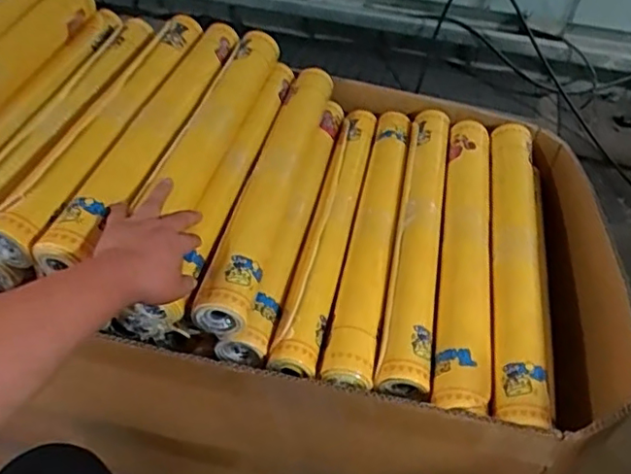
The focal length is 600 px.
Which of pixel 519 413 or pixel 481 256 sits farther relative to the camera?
pixel 481 256

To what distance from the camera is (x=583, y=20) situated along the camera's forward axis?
149.5cm

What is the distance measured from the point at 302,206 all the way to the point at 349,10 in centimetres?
96.5

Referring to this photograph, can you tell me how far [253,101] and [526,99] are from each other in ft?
3.154

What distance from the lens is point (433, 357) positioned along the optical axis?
2.237ft

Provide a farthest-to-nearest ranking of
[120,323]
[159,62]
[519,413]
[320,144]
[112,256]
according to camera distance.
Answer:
[320,144], [159,62], [120,323], [519,413], [112,256]

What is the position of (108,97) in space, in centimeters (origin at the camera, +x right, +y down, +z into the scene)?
(-27.0, -18.2, 78.6)

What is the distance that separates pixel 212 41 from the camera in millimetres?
893

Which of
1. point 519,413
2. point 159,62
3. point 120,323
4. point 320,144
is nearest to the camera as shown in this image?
point 519,413

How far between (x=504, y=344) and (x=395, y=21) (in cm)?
113.6

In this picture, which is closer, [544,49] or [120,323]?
[120,323]

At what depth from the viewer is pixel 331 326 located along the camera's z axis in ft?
2.348

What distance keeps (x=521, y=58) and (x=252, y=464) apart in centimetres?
117.9

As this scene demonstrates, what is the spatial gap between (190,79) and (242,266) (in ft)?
1.097

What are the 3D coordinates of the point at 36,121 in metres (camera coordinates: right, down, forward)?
(-0.380, -0.157, 0.821)

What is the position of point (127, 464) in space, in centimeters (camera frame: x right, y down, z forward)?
(-24.6, 29.8, 79.0)

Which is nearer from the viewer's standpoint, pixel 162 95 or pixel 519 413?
pixel 519 413

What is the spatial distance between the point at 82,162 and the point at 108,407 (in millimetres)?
332

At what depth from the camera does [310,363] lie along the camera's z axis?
675mm

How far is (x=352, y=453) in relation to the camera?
637mm

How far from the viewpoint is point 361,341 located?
686 millimetres

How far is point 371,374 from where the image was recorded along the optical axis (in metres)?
0.669

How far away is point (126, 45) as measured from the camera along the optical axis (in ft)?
3.102
